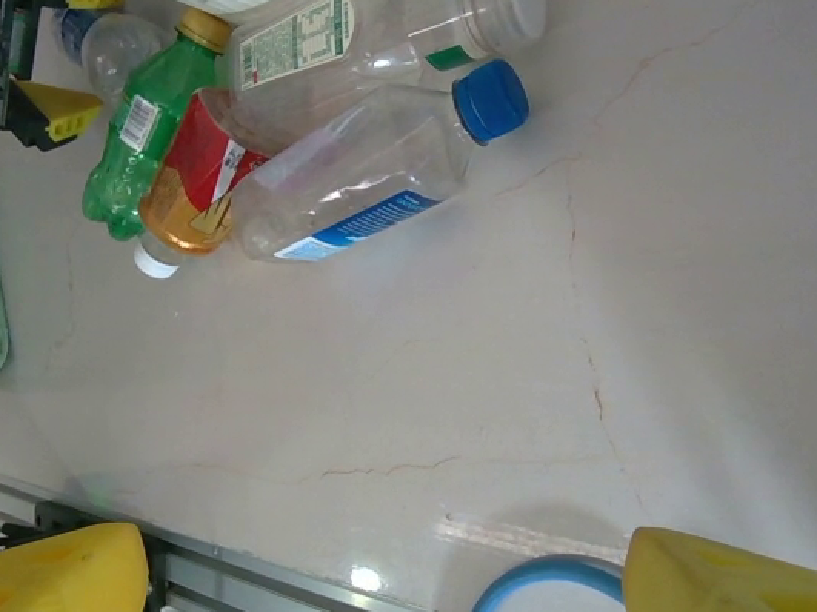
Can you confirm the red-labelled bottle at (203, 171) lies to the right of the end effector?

no

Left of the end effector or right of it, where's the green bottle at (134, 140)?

left

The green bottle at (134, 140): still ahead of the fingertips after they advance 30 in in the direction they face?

no

